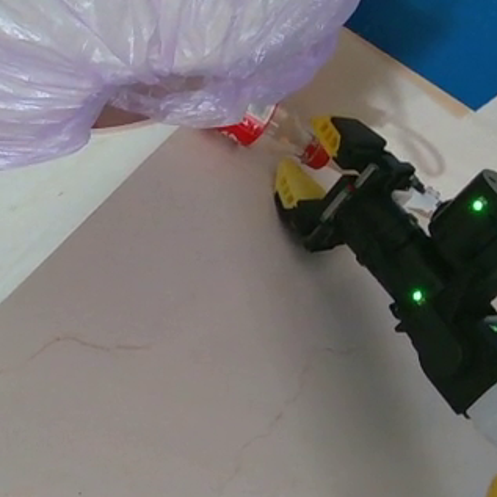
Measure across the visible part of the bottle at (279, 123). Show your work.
Real size ~ 4.1 cm
Opposite edges: (273, 145), (285, 108)
Size in pixels = sqrt((285 - 273)**2 + (145 - 108)**2) = 39 px
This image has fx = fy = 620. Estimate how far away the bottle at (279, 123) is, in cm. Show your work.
Depth = focal length * real size / size in pixels = 620 * 4.1 / 39 = 65.2 cm
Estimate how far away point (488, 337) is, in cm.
43.5
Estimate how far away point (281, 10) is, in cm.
14.6
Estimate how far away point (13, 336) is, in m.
0.395
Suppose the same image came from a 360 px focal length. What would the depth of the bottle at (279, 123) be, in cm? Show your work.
Depth = focal length * real size / size in pixels = 360 * 4.1 / 39 = 37.8 cm
